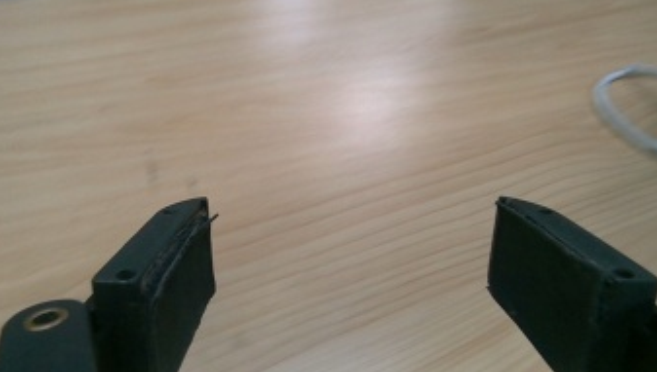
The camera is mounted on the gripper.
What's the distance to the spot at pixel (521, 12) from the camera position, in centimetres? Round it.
46
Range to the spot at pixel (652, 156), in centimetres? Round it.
30
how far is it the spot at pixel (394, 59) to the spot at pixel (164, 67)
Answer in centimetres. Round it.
19
